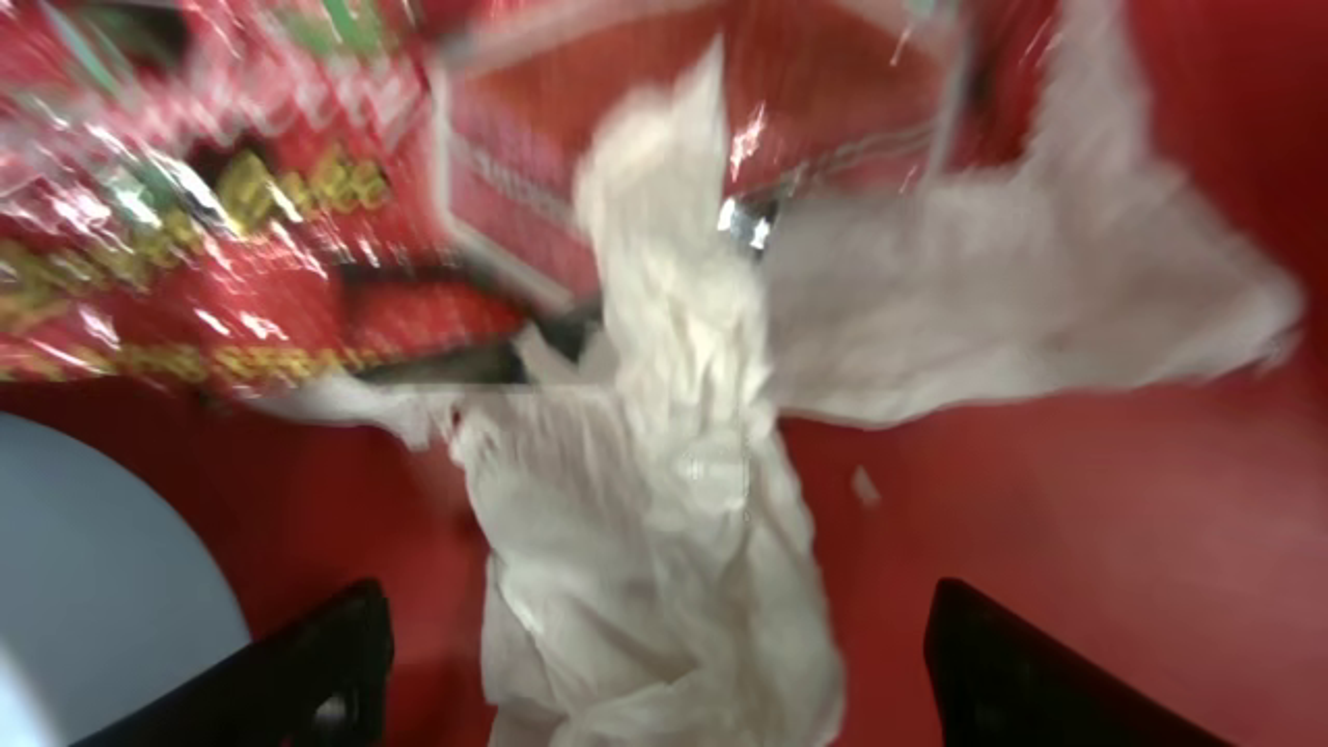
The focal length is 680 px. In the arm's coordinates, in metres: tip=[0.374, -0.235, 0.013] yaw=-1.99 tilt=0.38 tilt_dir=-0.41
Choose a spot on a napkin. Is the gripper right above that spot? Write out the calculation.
Napkin: at (654, 561)
Where the gripper would land: (658, 598)
Offset right in the image ≈ 0.000 m
Offset up in the image ≈ 0.005 m
Image right, in the arm's axes = (cos(yaw), sin(yaw)) = (cos(-1.99), sin(-1.99)) = (-0.407, -0.913)
Image up, in the arm's axes = (-sin(yaw), cos(yaw)) = (0.913, -0.407)
Move = offset right × image right + offset up × image up = 0.000 × (-0.407, -0.913) + 0.005 × (0.913, -0.407) = (0.005, -0.002) m
New position = tip + move = (0.374, -0.235) + (0.005, -0.002) = (0.379, -0.237) m
Distance to move = √(0.005² + (-0.002)²) = 0.005 m
Lined up (within 0.02 m)? 0.005 < 0.02, so yes
